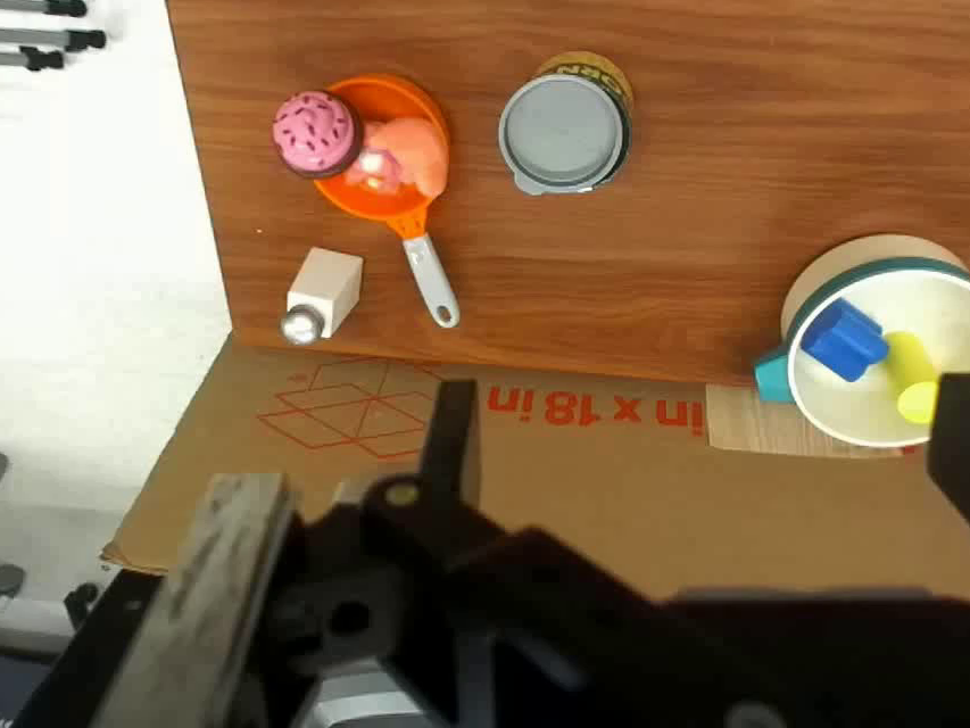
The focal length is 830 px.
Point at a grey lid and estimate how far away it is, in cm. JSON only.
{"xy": [561, 131], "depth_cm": 44.6}
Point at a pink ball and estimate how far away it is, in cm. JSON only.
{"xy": [312, 133], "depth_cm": 44.4}
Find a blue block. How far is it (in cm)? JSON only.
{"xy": [842, 339], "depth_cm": 50.5}
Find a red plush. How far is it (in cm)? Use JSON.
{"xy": [421, 148], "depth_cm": 47.1}
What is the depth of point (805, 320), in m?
0.48
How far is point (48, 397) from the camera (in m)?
1.67
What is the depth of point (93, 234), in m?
1.46
